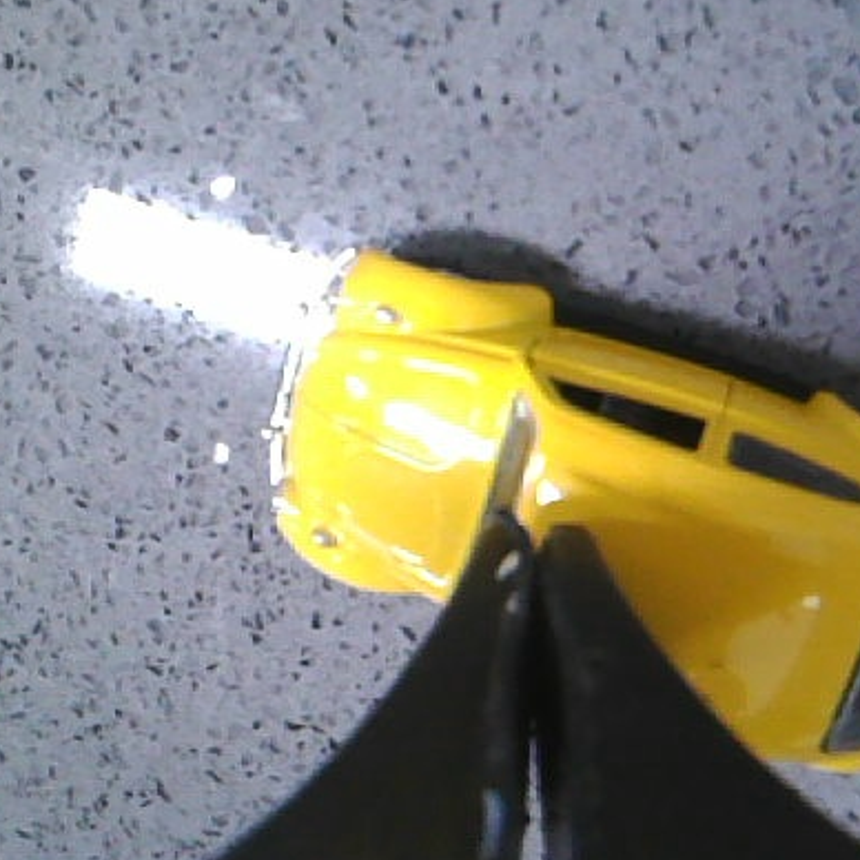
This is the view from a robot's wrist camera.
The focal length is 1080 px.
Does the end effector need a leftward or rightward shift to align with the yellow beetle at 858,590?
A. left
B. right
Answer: B
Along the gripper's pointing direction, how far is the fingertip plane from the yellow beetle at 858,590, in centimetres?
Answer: 0.7cm
